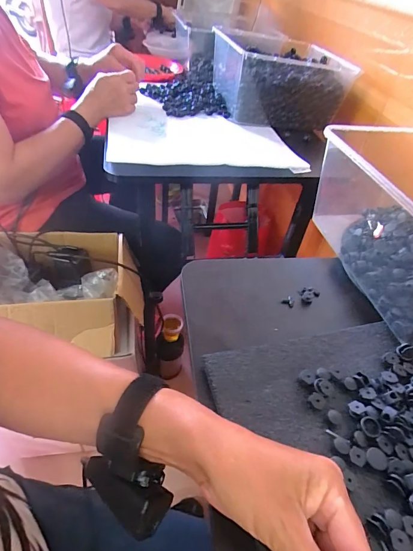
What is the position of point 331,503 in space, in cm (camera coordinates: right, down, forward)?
(7.5, 13.7, 20.1)

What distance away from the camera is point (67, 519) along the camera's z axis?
1.170ft

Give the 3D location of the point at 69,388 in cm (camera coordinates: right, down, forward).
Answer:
(-10.1, 8.4, 24.9)

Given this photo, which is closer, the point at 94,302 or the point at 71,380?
the point at 71,380

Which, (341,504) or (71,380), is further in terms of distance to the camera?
(71,380)

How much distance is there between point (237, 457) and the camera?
8.33 inches

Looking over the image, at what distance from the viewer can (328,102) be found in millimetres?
825

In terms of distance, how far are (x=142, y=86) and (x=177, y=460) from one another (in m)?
0.959

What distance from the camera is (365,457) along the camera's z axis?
0.270 m

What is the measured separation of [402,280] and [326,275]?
3.66 inches

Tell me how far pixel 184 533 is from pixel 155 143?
64.1 cm

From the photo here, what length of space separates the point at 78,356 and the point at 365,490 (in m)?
0.245

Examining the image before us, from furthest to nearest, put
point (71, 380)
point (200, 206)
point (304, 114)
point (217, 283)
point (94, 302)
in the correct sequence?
point (200, 206)
point (304, 114)
point (94, 302)
point (217, 283)
point (71, 380)

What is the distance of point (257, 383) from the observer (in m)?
0.315

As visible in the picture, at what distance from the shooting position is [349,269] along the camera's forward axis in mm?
448

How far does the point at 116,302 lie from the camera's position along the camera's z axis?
587mm

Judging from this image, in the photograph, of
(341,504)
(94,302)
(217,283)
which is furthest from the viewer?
(94,302)

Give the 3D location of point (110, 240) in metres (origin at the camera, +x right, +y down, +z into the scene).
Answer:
(-0.208, -0.076, 0.730)

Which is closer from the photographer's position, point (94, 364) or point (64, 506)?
point (94, 364)

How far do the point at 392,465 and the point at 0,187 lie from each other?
708 mm

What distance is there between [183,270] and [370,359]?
23.7 cm

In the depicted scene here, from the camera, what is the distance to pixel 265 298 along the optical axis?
412 millimetres

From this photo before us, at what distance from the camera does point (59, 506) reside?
1.204ft
